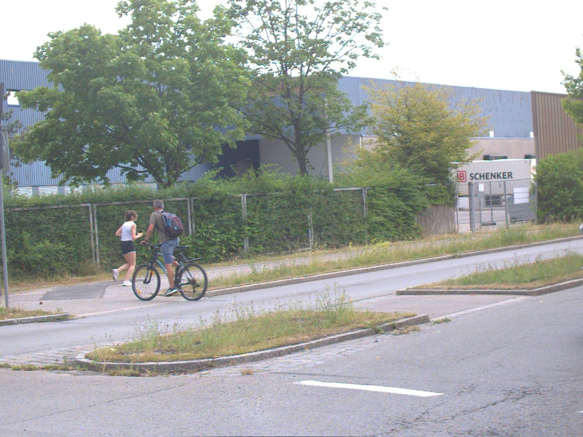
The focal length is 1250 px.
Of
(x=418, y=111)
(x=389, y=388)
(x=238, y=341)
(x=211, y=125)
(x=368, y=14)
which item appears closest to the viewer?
(x=389, y=388)

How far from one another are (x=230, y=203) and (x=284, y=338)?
61.4 ft

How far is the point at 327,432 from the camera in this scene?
8651 millimetres

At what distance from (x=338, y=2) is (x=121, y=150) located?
7.59 metres

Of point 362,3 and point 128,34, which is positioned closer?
point 128,34

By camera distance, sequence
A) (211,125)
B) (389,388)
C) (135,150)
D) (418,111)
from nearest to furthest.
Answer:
(389,388), (135,150), (211,125), (418,111)

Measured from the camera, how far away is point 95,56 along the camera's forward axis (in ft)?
105

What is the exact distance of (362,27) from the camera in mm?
37869

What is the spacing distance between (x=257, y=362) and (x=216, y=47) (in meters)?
21.0

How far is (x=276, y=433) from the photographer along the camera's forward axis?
8636 millimetres

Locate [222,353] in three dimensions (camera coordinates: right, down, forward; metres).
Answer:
(-0.75, 1.45, 13.46)

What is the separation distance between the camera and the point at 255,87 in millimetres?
33051

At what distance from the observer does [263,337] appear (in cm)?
1425

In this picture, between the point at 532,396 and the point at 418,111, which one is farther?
the point at 418,111

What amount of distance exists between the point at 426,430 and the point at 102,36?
24142 millimetres

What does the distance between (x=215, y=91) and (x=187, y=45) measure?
2002 millimetres

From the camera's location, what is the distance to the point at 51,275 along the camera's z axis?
29.1 m

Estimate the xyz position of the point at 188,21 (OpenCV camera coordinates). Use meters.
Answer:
(-2.76, -5.26, 33.39)

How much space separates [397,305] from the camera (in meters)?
18.6

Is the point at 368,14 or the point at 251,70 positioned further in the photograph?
the point at 368,14

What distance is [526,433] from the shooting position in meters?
8.41

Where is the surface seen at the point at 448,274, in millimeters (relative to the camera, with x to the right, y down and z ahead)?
(3061, 1075, 24355)

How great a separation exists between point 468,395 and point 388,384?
102cm
